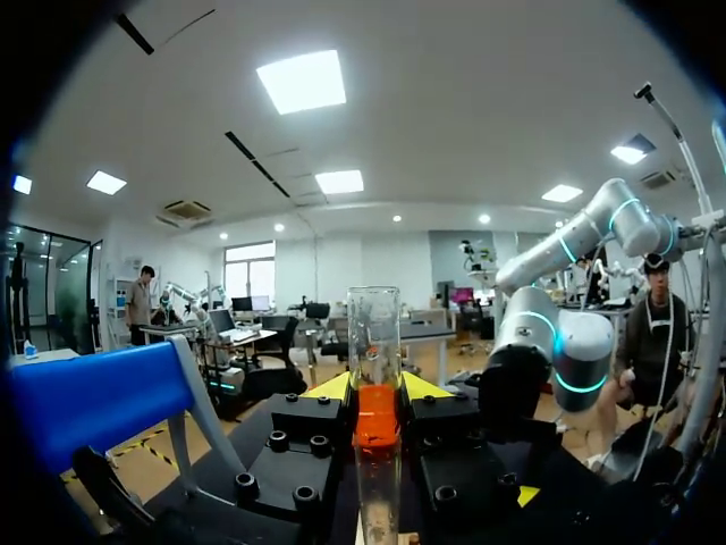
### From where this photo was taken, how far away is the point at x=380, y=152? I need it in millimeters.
2473 millimeters

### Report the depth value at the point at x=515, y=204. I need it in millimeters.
3872 millimeters

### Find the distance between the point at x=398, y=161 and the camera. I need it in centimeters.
268.3 centimeters

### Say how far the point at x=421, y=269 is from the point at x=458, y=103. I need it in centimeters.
394.1 centimeters

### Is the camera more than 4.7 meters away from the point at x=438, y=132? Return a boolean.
false

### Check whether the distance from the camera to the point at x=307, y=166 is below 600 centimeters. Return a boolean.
true

